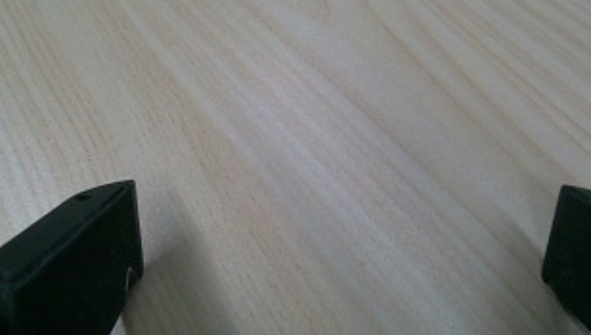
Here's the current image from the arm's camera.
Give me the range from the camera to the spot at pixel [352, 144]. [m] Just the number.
0.113
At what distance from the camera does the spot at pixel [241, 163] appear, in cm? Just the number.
11.1
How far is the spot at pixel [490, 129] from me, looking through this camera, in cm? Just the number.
11.4
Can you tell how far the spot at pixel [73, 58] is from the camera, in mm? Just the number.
128
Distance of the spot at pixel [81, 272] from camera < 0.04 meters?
nope
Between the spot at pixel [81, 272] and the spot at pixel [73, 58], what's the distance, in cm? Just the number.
8.8
